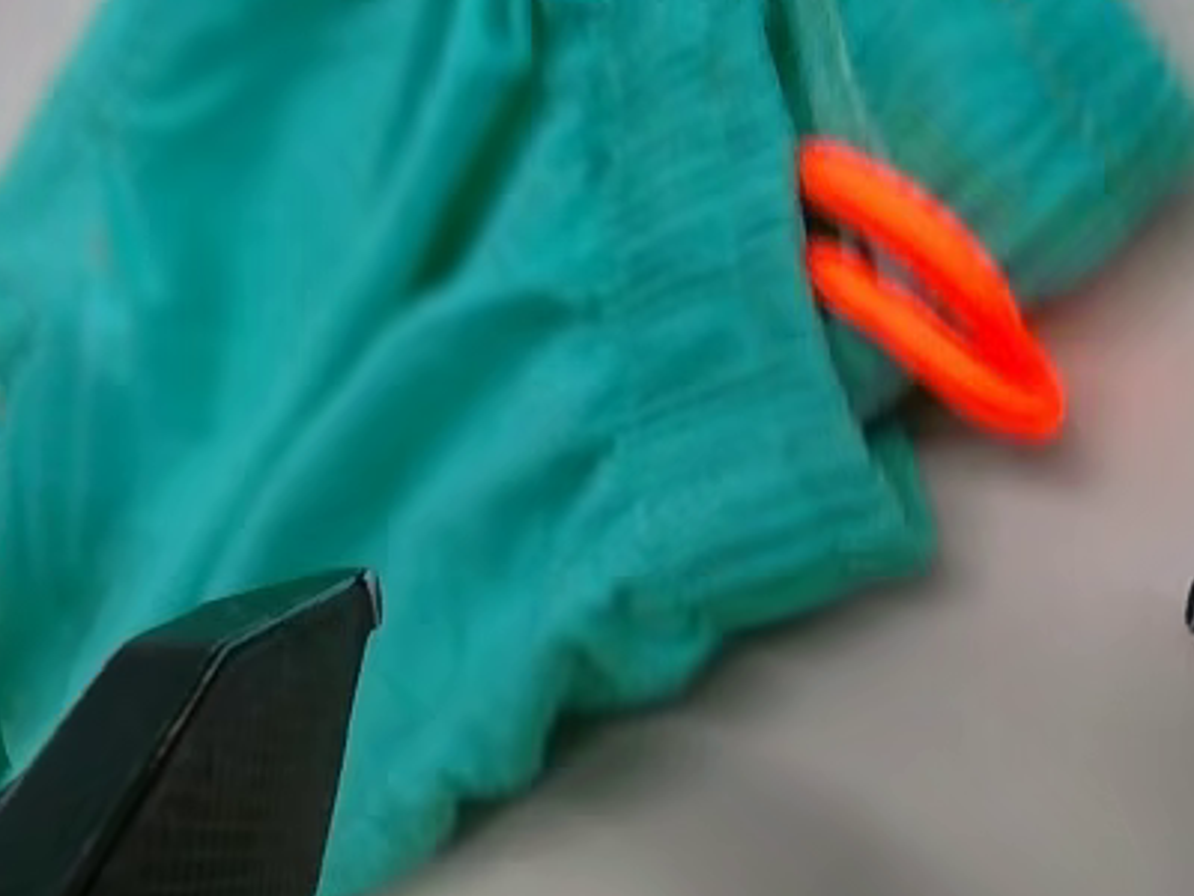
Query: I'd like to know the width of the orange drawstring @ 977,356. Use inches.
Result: 0.5 in.
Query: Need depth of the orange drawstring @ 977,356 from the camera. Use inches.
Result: 4.3 in.
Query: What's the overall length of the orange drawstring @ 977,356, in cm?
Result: 3.4 cm.
